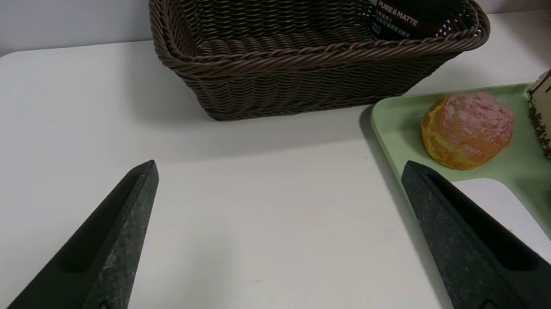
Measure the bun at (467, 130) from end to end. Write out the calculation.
Real span ~ 7.0 cm
Endpoints: (442, 98), (490, 159)
Span in the image = sqrt((490 - 442)**2 + (159 - 98)**2) = 78 px
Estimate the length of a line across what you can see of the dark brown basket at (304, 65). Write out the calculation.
Real span ~ 25.7 cm
Endpoints: (160, 59), (449, 59)
Span in the image = 449 - 160 = 289 px
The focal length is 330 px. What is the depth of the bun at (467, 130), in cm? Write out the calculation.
Depth = focal length * real span / span in the image = 330 * 7.0 / 78 = 29.6 cm
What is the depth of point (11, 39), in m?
0.405
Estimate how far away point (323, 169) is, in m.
0.316
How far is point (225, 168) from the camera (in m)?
0.317
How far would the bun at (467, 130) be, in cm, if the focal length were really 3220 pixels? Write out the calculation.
Depth = focal length * real span / span in the image = 3220 * 7.0 / 78 = 289.0 cm
